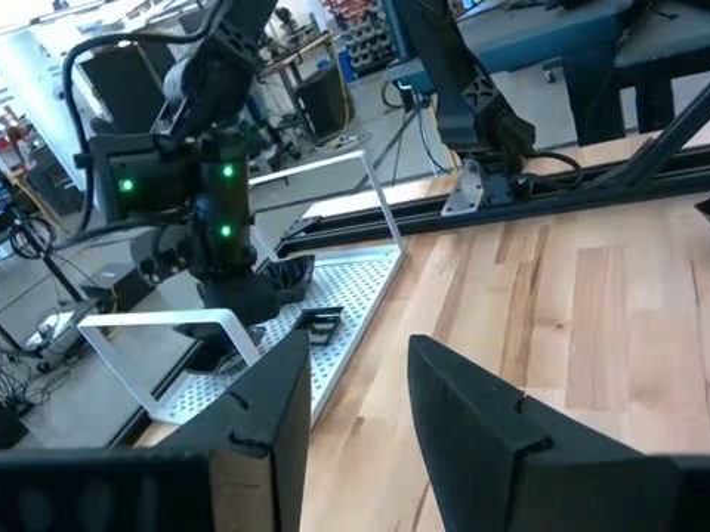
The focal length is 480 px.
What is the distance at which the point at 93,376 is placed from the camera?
100.78 inches

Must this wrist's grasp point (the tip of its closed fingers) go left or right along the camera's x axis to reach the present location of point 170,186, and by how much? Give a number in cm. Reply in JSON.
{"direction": "left", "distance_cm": 15.5}

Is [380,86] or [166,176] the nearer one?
[166,176]

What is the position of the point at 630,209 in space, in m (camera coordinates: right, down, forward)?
(0.306, -0.064, 0.556)

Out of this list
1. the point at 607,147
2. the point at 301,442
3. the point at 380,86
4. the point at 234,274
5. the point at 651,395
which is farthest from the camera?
the point at 380,86

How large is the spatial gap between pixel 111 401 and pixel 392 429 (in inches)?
90.12

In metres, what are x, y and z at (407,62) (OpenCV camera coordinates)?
(0.105, -0.415, 0.989)

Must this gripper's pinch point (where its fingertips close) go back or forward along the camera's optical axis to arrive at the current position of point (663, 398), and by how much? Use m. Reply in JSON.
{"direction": "forward", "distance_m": 0.245}

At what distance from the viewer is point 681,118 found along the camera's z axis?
511mm

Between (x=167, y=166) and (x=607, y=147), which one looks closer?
(x=167, y=166)

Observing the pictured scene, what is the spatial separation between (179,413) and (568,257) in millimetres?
468

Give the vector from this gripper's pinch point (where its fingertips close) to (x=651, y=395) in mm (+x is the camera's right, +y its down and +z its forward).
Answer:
(212, 74, 250)

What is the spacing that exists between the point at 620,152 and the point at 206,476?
0.735 meters

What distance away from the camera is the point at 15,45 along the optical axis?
437.5cm

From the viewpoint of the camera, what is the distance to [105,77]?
4.596m

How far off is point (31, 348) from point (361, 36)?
4014 mm

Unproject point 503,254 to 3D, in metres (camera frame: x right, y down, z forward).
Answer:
(0.172, -0.013, 0.575)

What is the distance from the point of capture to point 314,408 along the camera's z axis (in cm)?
46.6

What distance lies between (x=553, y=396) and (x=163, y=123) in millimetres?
386

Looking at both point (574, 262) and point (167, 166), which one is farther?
point (574, 262)

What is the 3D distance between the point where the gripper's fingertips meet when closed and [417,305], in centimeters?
45.0

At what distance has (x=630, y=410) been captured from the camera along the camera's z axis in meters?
0.356

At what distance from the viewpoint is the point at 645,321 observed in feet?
1.375

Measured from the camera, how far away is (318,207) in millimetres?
895

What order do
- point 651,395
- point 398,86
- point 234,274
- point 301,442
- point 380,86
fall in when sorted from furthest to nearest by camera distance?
point 380,86, point 398,86, point 234,274, point 651,395, point 301,442

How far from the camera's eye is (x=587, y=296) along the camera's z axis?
467 millimetres

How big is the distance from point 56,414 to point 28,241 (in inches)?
46.78
